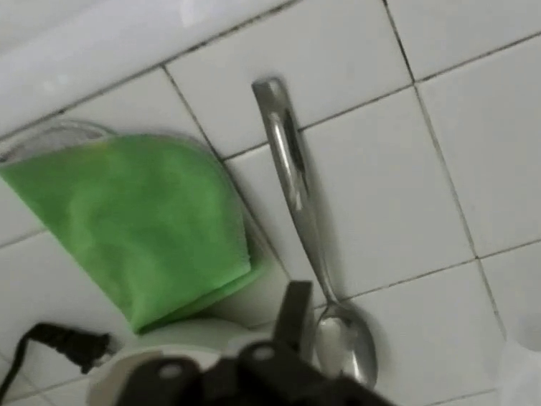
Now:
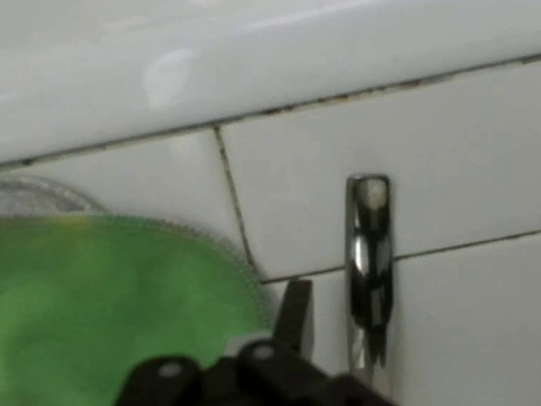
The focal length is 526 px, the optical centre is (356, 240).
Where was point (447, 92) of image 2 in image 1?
[302, 10]
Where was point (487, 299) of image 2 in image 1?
[368, 144]
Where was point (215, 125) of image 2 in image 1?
[162, 65]
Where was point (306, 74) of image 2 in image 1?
[207, 19]
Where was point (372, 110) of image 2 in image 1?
[256, 33]
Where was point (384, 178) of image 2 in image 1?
[276, 78]
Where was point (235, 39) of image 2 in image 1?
[155, 5]
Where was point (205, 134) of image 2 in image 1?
[158, 72]
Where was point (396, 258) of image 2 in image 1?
[300, 130]
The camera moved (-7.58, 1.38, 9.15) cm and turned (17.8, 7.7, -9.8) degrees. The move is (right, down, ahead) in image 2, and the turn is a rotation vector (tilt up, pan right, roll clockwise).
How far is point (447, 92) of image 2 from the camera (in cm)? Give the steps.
In image 1: (302, 10)
Lens distortion: small
Corrected for the turn = (302, 10) rotated by (-17.8, -7.7, 9.8) degrees = (261, 172)
Disparity in x = 261 - 447 = -186 px
Pixels from centre = 261 - 356 = -95 px
Depth = (focal length * move right - pixels from centre * move ahead) / disparity = (526 * (-7.58) - (-95) * 9.15) / (-186) = (-3987.08 - (-869.25)) / (-186) = -3117.83 / (-186) = 16.8 cm
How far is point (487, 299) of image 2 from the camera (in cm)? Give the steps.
In image 1: (368, 144)
Lens distortion: small
Corrected for the turn = (368, 144) rotated by (-17.8, -7.7, 9.8) degrees = (299, 306)
Disparity in x = 299 - 487 = -188 px
Pixels from centre = 299 - 356 = -57 px
Depth = (focal length * move right - pixels from centre * move ahead) / disparity = (526 * (-7.58) - (-57) * 9.15) / (-188) = (-3987.08 - (-521.55)) / (-188) = -3465.53 / (-188) = 18.4 cm
